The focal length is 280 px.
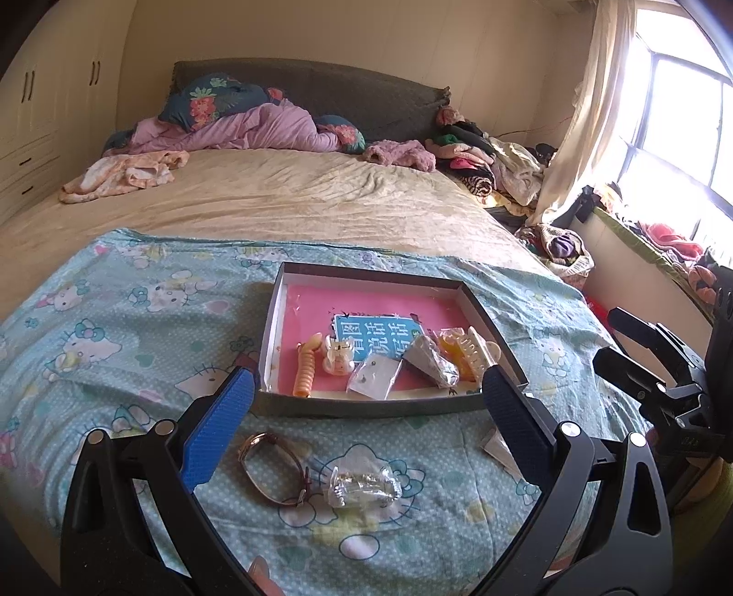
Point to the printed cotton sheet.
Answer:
[115, 330]

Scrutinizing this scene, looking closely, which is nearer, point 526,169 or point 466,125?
point 526,169

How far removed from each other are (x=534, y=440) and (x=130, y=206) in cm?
86.9

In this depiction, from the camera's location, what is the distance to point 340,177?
99.8 centimetres

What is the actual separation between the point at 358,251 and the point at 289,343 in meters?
0.27

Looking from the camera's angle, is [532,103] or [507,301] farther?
[532,103]

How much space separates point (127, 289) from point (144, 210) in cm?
35.2

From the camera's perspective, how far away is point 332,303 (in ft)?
1.31

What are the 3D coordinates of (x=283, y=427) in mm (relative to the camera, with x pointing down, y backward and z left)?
(126, -234, 76)

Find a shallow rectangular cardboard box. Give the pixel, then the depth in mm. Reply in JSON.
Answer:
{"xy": [367, 406], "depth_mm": 243}

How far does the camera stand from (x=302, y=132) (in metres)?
1.29

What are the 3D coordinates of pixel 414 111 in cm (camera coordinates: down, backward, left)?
(-134.5, -176.8, -36.4)

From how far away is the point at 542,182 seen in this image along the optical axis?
61.01 inches

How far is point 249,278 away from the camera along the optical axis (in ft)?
1.31

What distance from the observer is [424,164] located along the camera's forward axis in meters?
1.44

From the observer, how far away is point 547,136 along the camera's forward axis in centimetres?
177.1

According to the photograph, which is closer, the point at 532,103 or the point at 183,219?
the point at 183,219

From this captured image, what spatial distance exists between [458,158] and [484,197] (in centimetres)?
29.7

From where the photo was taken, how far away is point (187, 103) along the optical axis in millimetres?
883
